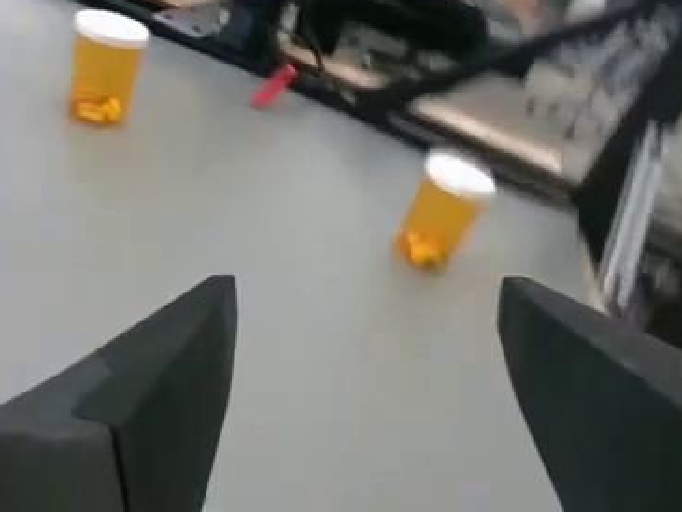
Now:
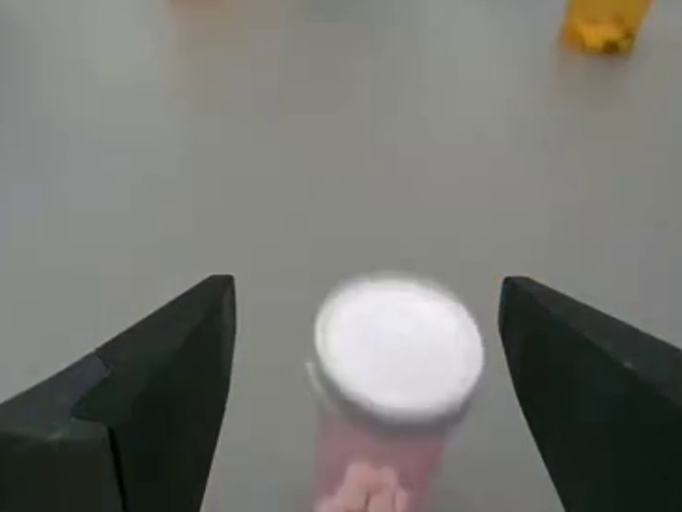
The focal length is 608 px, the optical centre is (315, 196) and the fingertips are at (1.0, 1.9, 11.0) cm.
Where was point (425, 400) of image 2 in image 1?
out of view
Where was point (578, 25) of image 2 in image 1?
[409, 237]
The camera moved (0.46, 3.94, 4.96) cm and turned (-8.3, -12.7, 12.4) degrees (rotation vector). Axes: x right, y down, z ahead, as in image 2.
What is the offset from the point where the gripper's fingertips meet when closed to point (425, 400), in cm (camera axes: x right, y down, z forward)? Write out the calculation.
In image 1: out of view, so can't triangulate
Estimated depth ~ 9.5 cm
Right of the camera = (x - centre x) * depth / focal length = (425 - 315) * 9.5 / 608 = 1.7 cm
Down from the camera = (y - centre y) * depth / focal length = (400 - 196) * 9.5 / 608 = 3.2 cm
Offset = (right, down, depth) - fingertips = (1.7, 3.2, 9.5) - (1.0, 1.9, 11.0) = (0.7, 1.3, -1.5) cm
Between the fingers? yes
